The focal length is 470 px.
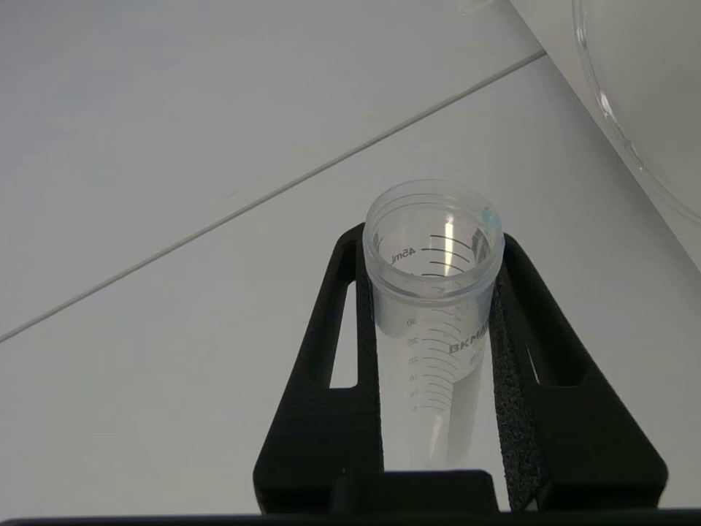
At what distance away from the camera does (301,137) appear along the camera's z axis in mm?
427

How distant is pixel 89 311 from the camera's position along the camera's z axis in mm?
448

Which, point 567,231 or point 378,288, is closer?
point 378,288

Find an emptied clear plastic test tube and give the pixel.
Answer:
(434, 306)

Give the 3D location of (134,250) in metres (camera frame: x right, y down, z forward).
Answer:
(-0.196, -0.012, 0.449)

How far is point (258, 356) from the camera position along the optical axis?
1.301 feet

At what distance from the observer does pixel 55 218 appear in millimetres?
476

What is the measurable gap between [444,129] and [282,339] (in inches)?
8.70

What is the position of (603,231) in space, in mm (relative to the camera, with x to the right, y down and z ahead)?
(190, -24, 336)

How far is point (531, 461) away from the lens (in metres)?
0.07

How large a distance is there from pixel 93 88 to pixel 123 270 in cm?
19.7

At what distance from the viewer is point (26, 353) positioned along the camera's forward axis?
0.46 metres

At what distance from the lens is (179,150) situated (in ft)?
1.50

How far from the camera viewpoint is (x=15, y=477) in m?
0.43

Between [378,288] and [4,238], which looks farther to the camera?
[4,238]

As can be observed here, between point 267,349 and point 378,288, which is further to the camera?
point 267,349

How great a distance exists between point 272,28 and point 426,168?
217 millimetres

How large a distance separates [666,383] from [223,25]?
1.630 feet
